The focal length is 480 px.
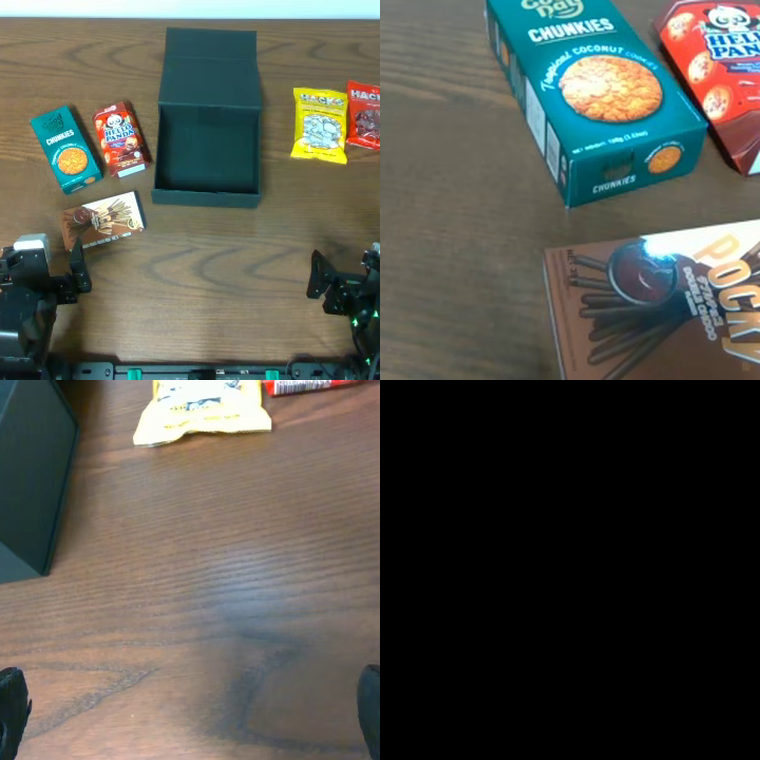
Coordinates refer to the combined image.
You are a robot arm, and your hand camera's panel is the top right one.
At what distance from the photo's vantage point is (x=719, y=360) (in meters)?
0.191

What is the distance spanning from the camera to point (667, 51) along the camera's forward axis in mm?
359

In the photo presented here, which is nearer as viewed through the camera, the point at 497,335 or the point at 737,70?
the point at 497,335

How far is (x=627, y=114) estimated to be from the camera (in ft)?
0.827

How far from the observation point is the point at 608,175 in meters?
0.253

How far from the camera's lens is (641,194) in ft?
0.893

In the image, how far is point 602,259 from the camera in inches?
8.58

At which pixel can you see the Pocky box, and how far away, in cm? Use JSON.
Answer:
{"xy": [707, 315], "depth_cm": 20.2}

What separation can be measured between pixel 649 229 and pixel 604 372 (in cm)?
9.1

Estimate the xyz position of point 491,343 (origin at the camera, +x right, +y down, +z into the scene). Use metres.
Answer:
(-0.035, 0.069, 0.216)

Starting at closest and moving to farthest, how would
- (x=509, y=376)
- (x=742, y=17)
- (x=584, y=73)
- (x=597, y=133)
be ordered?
(x=509, y=376), (x=597, y=133), (x=584, y=73), (x=742, y=17)

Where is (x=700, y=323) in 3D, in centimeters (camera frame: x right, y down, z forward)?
(5.5, 5.6, 20.0)

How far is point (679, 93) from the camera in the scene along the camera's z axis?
0.873ft

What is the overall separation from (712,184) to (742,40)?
0.326 feet

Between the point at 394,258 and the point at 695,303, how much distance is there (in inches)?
5.75

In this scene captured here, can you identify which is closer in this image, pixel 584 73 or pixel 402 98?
pixel 584 73

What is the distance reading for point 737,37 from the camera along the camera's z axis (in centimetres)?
30.5

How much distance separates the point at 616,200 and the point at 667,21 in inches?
5.78
